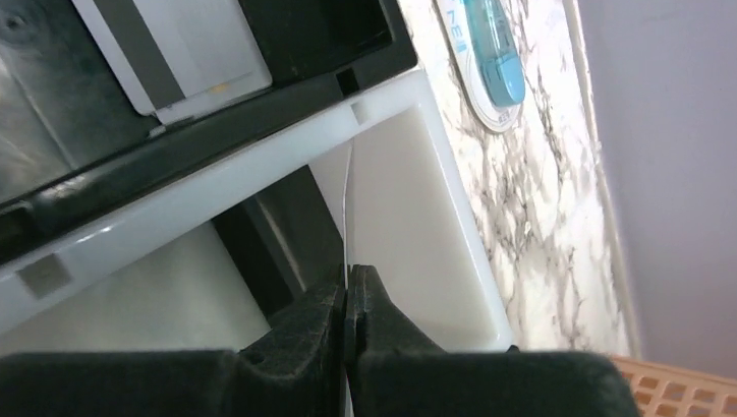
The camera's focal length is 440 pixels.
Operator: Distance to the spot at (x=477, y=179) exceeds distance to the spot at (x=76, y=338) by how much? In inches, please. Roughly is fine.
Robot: 6 inches.
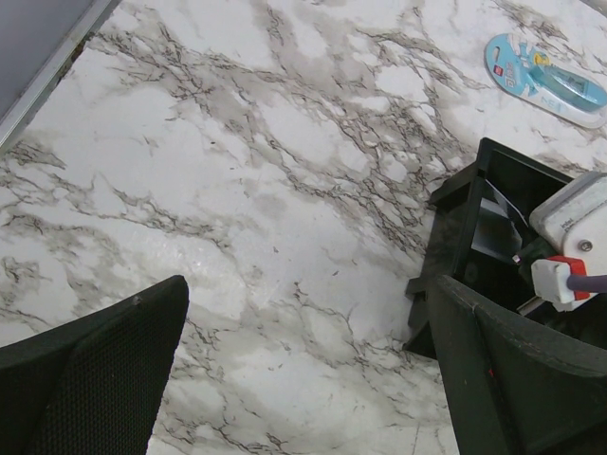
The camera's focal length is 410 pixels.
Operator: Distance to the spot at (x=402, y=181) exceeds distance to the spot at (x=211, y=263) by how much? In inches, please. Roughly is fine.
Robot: 2 inches.
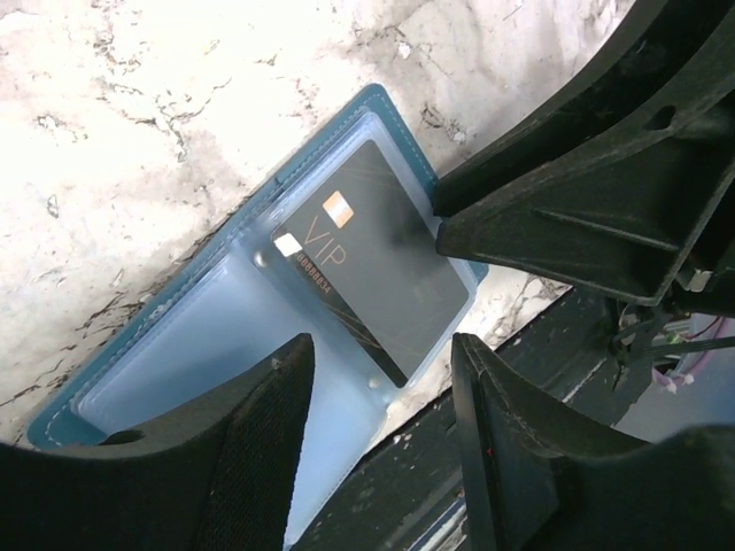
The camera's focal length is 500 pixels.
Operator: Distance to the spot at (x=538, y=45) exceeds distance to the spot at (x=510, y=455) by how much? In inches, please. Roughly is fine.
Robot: 7 inches.
